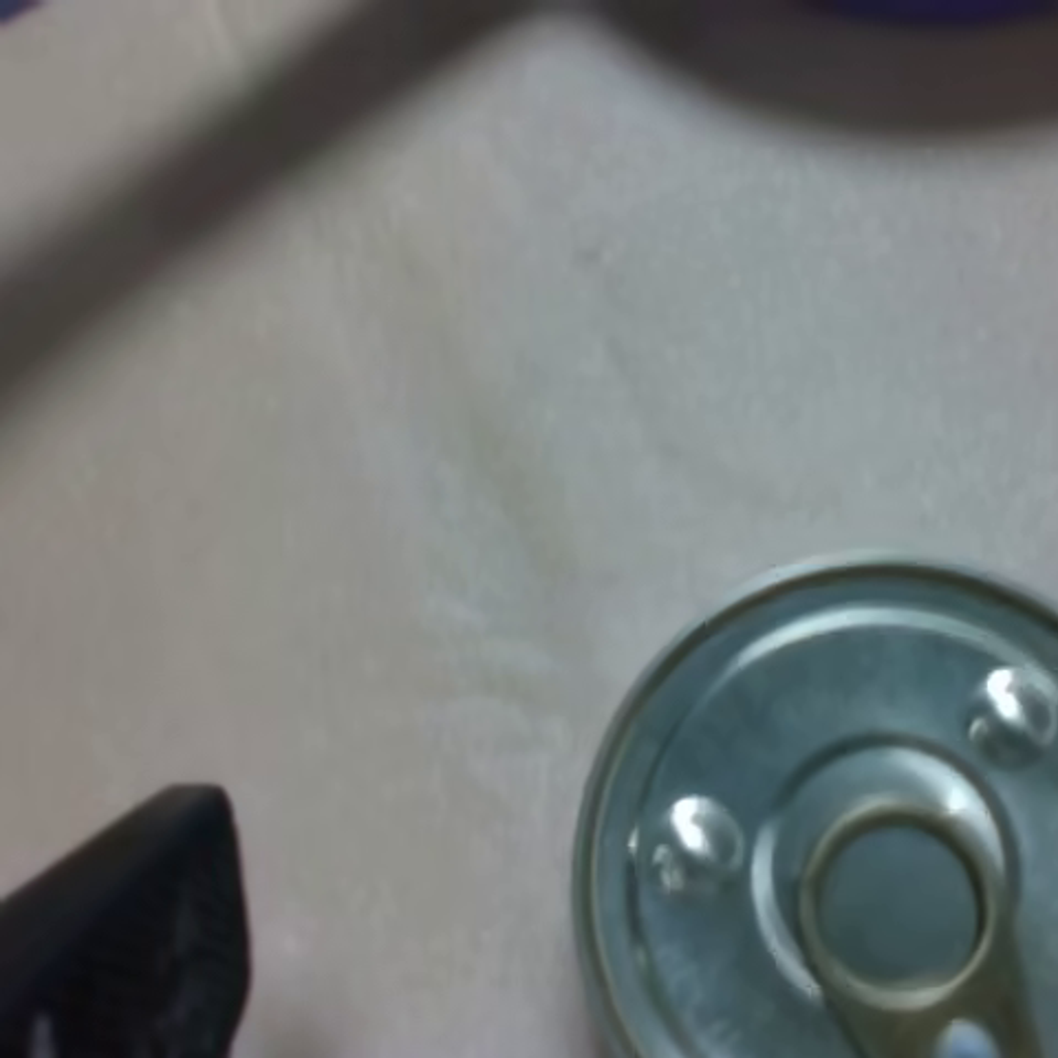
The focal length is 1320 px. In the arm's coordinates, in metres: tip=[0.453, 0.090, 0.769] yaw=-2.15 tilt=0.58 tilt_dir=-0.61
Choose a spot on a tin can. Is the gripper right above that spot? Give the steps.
Tin can: pixel (893, 818)
Where the gripper would land: (743, 868)
Gap right in the image ~ 0.016 m
Gap up in the image ~ 0.005 m
Image right, in the arm's axes = (cos(yaw), sin(yaw)) = (cos(-2.15), sin(-2.15)) = (-0.547, -0.837)
Image up, in the arm's axes = (-sin(yaw), cos(yaw)) = (0.837, -0.547)
Move = gap right * image right + gap up * image up = 0.016 * (-0.547, -0.837) + 0.005 * (0.837, -0.547) = (-0.005, -0.016) m
New position = tip + move = (0.453, 0.090) + (-0.005, -0.016) = (0.448, 0.074) m
Length of the move = sqrt((-0.005)**2 + (-0.016)**2) = 0.017 m
Lined up (within 0.02 m)? 0.017 < 0.02, so yes
